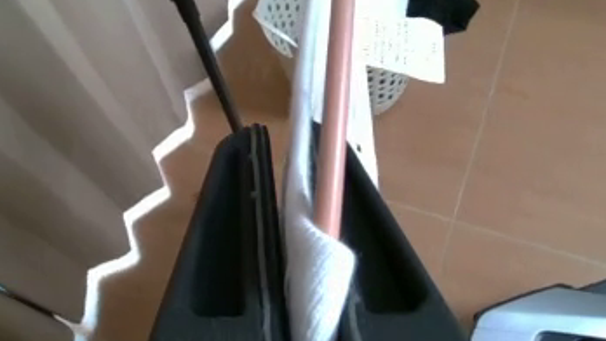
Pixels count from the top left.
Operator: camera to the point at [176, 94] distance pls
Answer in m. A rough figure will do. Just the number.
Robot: 1.5
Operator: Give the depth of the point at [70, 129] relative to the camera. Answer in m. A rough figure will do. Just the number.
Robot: 1.1
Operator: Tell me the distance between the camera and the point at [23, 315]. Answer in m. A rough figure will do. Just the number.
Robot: 1.1
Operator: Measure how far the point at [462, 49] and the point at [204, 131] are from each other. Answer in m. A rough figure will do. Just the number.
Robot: 0.7
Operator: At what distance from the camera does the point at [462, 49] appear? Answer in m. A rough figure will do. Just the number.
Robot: 1.6
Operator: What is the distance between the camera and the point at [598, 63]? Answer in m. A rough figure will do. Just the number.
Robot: 1.5
